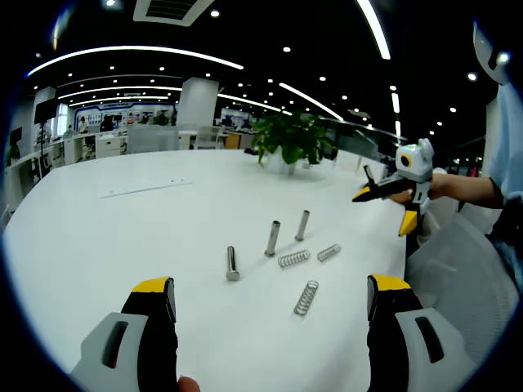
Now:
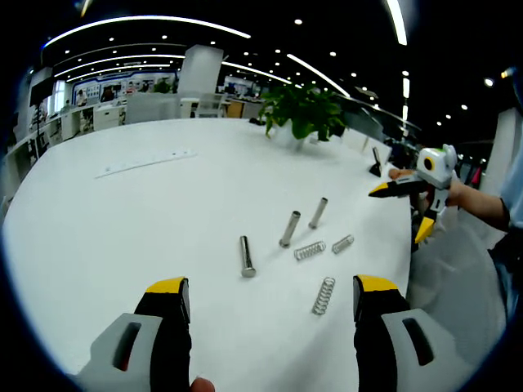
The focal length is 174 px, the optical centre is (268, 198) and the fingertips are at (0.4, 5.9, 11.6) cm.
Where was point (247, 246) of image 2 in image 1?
[234, 255]
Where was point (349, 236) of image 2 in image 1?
[335, 245]
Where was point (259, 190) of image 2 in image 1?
[248, 210]
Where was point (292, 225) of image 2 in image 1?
[274, 235]
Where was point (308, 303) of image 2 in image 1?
[291, 304]
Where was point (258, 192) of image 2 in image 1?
[247, 212]
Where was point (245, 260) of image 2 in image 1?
[230, 266]
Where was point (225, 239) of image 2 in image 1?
[214, 250]
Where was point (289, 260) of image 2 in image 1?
[274, 268]
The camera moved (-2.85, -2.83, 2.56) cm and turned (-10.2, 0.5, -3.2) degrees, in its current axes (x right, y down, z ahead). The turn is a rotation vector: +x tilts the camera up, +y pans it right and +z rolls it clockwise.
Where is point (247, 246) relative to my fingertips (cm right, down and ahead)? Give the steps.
Same point in image 1: (234, 255)
Lens distortion: small
Corrected for the turn = (234, 255) rotated by (10.2, -0.5, 3.2) degrees = (232, 220)
Parallax in y = 220 - 246 = -26 px
Pixels from centre = 220 - 198 = 22 px
Depth = (focal length * move down - pixels from centre * move ahead) / parallax = (174 * (-2.83) - 22 * 2.56) / (-26) = (-492.42 - 56.32) / (-26) = -548.74 / (-26) = 21.1 cm
Right of the camera ≈ -2.6 cm
Down from the camera ≈ 6.0 cm
Offset = (right, down, depth) - fingertips = (-2.6, 6.0, 21.1) - (0.4, 5.9, 11.6) = (-3.0, 0.1, 9.5) cm
Is that point where the fingertips would close? no
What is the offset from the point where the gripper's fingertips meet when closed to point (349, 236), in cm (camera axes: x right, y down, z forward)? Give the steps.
Same point in image 1: (335, 245)
Lens distortion: too large to triangulate
Depth by eye ≈ 27.9 cm
Right of the camera ≈ 14.3 cm
Down from the camera ≈ 6.7 cm
Offset = (right, down, depth) - fingertips = (14.3, 6.7, 27.9) - (0.4, 5.9, 11.6) = (13.9, 0.8, 16.3) cm
Is that point where the fingertips would close? no
